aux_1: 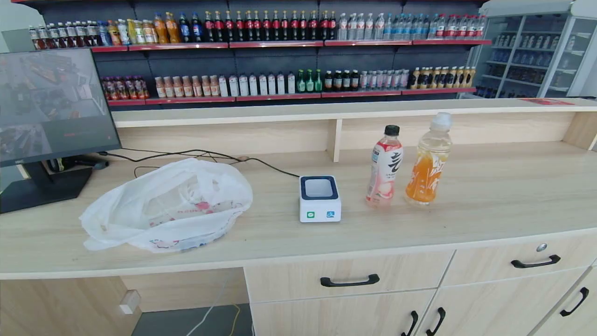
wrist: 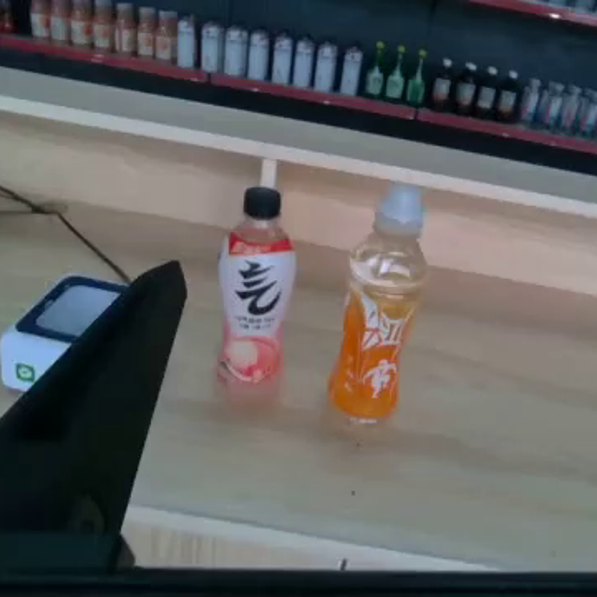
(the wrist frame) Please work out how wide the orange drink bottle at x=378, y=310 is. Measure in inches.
2.1 inches
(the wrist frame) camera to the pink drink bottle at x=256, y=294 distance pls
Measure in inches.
16.1 inches
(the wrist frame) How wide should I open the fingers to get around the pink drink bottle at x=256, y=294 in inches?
2.2 inches
